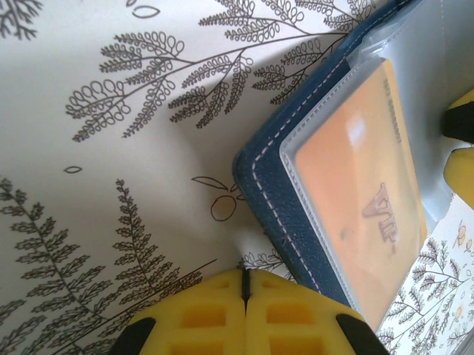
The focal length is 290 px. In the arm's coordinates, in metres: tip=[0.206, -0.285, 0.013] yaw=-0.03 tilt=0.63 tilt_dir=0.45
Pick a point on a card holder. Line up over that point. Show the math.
Card holder: at (415, 44)
Spot straight below the gripper: (242, 281)
Error right in the picture ≈ 0.068 m
Error up in the picture ≈ 0.079 m
Picture right, in the arm's axes = (cos(yaw), sin(yaw)) = (cos(-0.03), sin(-0.03)) = (1.000, -0.030)
Picture up, in the arm's axes = (-sin(yaw), cos(yaw)) = (0.030, 1.000)
Move = error right × picture right + error up × picture up = 0.068 × (1.000, -0.030) + 0.079 × (0.030, 1.000) = (0.070, 0.077) m
New position = tip + move = (0.206, -0.285) + (0.070, 0.077) = (0.276, -0.208) m
Distance to move = √(0.070² + 0.077²) = 0.104 m
Lined up to begin with (within 0.02 m)? 0.104 ≥ 0.02, so no
